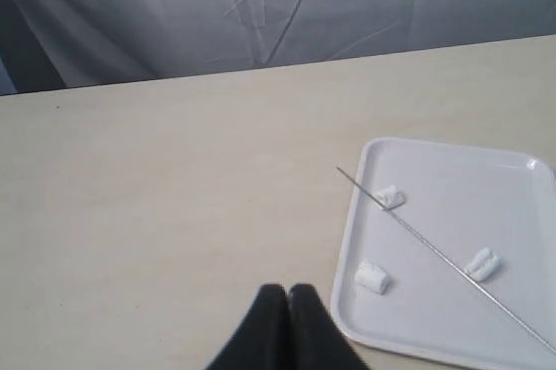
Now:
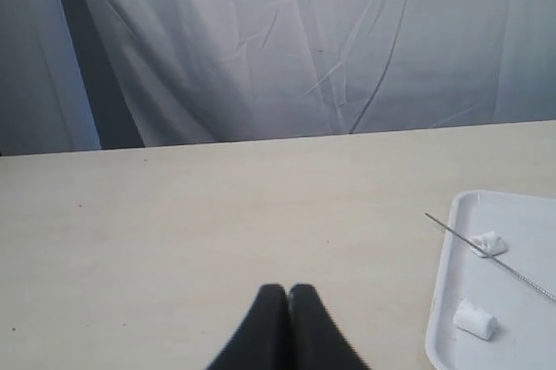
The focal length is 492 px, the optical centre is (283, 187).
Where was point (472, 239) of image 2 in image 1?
[375, 194]
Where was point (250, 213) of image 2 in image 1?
[174, 171]
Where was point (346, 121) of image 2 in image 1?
[267, 44]
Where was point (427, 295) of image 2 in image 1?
[335, 253]
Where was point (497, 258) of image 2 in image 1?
[395, 211]
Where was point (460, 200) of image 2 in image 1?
[368, 149]
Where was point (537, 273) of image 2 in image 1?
[427, 224]
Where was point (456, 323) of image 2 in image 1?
[357, 280]
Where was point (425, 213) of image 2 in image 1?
[336, 167]
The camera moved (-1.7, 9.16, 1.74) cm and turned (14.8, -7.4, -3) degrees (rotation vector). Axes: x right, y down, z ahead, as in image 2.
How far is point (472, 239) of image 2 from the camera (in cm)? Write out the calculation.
In image 1: (375, 194)
Lens distortion: small
Corrected for the turn = (375, 194) rotated by (-14.8, 7.4, 3) degrees = (444, 334)
Parallax in y = 334 − 239 = 95 px
Pixels from centre = 334 − 187 = 147 px
Depth = (focal length × move down − pixels from centre × move ahead) ÷ parallax = (492 × 9.16 − 147 × 1.74) ÷ 95 = (4506.72 − 255.78) ÷ 95 = 4250.94 ÷ 95 = 44.7 cm
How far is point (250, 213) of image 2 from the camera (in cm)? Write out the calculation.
In image 1: (174, 171)
Lens distortion: small
Corrected for the turn = (174, 171) rotated by (-14.8, 7.4, 3) degrees = (235, 295)
Parallax in y = 295 − 213 = 82 px
Pixels from centre = 295 − 187 = 108 px
Depth = (focal length × move down − pixels from centre × move ahead) ÷ parallax = (492 × 9.16 − 108 × 1.74) ÷ 82 = (4506.72 − 187.92) ÷ 82 = 4318.8 ÷ 82 = 52.7 cm
